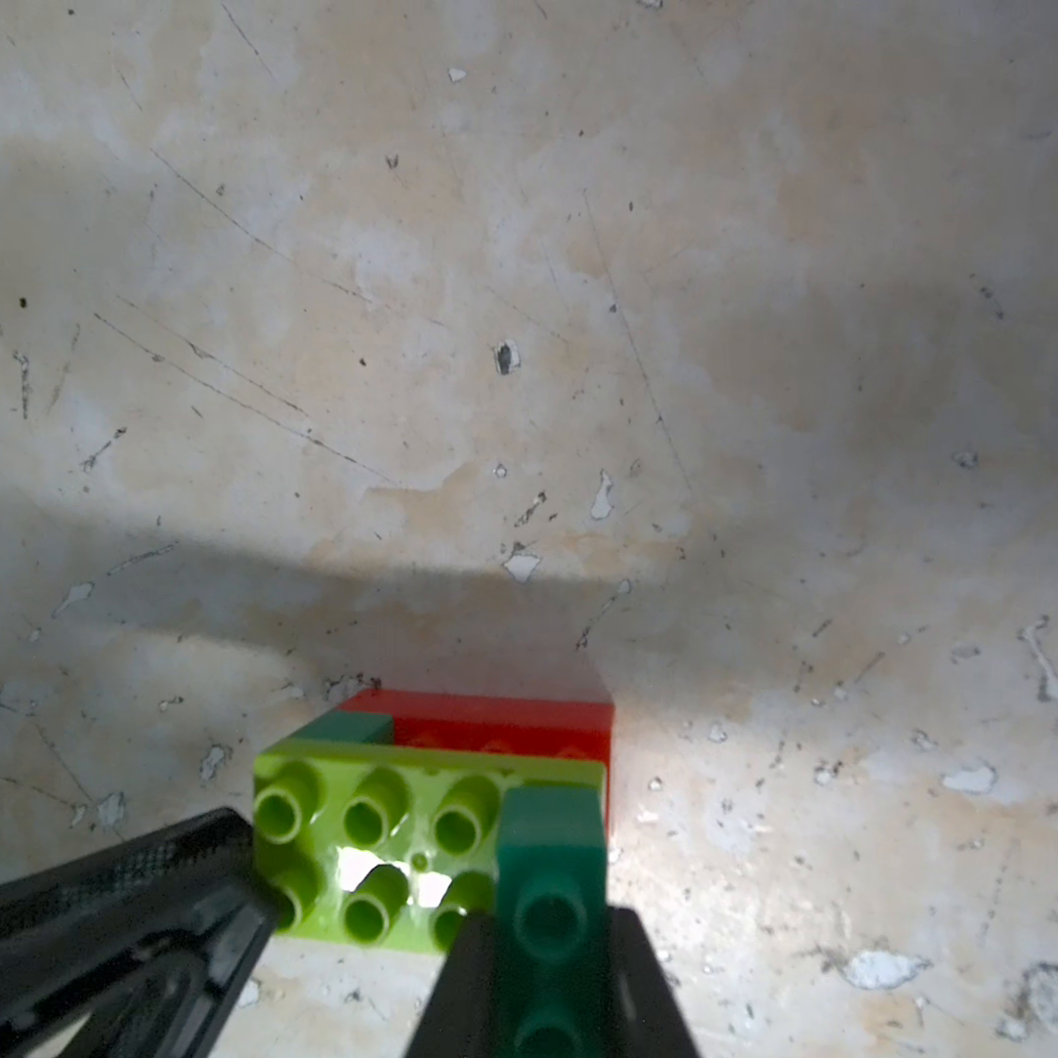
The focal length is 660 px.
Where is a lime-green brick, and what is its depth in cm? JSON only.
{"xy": [375, 820], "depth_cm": 11.2}
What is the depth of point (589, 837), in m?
0.083
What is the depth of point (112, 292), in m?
0.168
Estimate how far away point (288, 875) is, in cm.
11.2
